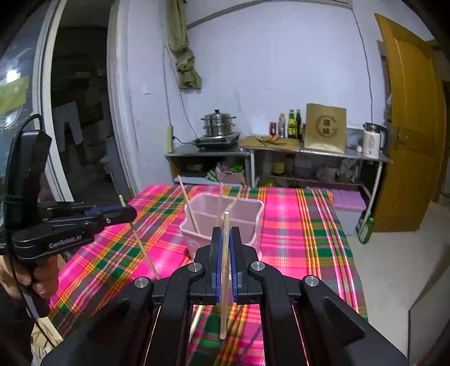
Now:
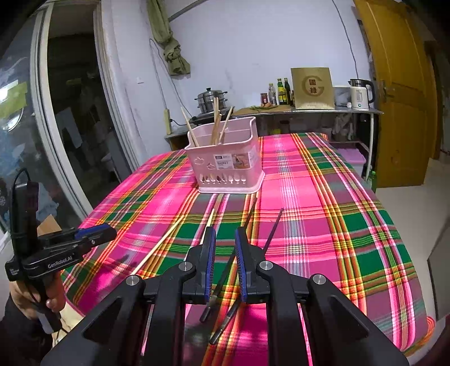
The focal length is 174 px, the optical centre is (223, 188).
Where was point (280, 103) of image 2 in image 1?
[289, 136]
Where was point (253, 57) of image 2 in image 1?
[268, 82]
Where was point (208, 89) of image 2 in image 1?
[216, 111]
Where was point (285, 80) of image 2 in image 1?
[298, 112]
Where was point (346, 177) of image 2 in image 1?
[342, 273]
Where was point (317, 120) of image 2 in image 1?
[324, 160]
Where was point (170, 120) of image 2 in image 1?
[173, 137]
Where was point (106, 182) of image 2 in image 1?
[102, 179]
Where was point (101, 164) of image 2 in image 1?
[99, 164]
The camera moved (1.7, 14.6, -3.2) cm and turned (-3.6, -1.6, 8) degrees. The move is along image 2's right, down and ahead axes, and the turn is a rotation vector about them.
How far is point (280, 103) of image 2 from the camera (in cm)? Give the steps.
Match in image 1: (289, 136)
Lens distortion: too large to triangulate
Estimated depth ≈ 136.7 cm
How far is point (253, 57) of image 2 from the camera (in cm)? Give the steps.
Match in image 1: (268, 82)
Lens distortion: too large to triangulate
Estimated depth ≈ 124.3 cm
